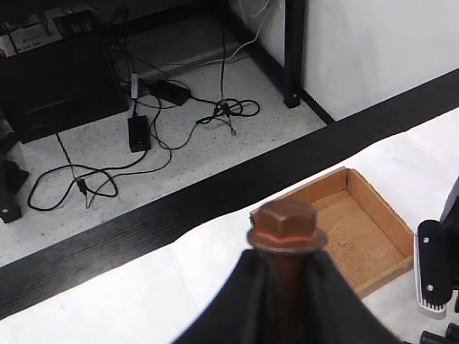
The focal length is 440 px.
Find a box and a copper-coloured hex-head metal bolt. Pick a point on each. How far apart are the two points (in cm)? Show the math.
Box: pixel (370, 246), depth ≈ 56.7 cm
Copper-coloured hex-head metal bolt: pixel (284, 232), depth ≈ 10.5 cm
Offset across the image ≈ 15.1 cm
Depth offset = 56.7 - 10.5 = 46.2 cm
Straight-line distance = sqrt(offset across the image^2 + depth offset^2) = sqrt(15.1^2 + 46.2^2) = 48.6 cm
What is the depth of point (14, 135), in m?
1.68
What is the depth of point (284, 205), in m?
0.11
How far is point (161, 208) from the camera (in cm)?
61.7
